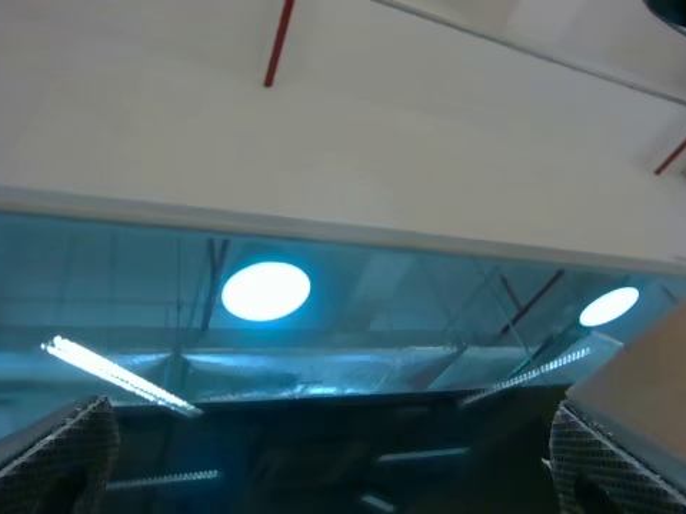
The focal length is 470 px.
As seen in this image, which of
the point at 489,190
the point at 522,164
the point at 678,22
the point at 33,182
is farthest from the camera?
the point at 522,164

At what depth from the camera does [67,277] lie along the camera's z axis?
215.6 cm

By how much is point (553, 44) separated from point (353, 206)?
4.946 ft

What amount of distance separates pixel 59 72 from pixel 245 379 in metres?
2.082

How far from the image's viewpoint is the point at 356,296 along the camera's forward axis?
2741 mm

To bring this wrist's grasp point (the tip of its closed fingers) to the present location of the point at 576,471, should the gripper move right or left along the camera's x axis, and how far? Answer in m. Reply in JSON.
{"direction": "right", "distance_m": 0.046}

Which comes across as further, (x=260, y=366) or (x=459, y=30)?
(x=260, y=366)

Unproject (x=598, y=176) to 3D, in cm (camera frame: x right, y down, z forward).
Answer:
(132.6, -42.0, 244.8)

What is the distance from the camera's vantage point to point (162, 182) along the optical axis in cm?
117.5

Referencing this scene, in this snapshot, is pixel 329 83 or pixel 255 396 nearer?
pixel 329 83

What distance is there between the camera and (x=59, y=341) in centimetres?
219.0

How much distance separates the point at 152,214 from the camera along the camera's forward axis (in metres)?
1.124

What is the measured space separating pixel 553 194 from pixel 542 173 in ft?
0.483

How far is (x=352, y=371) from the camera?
320.0 centimetres

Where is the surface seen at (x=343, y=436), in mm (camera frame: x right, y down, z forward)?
(2, 1317, 3403)

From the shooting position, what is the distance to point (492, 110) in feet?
7.344

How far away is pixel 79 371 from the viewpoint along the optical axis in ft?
8.009

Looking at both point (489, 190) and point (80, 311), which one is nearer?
point (489, 190)

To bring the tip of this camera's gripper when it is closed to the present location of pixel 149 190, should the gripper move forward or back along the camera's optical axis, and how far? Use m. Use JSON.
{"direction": "forward", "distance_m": 1.044}

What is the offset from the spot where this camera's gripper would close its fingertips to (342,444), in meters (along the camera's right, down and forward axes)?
(-0.004, 1.335, 3.280)

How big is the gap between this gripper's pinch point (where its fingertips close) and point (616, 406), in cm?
118.5

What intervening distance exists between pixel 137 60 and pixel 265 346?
1.820 metres

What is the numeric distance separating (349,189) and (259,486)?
8.093 feet

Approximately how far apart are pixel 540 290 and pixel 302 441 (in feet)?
6.582

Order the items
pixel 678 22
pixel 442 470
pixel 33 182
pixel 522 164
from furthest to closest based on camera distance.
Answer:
1. pixel 442 470
2. pixel 522 164
3. pixel 33 182
4. pixel 678 22

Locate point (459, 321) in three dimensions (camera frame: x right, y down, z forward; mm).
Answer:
(809, 454, 3268)

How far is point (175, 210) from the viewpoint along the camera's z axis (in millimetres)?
1149
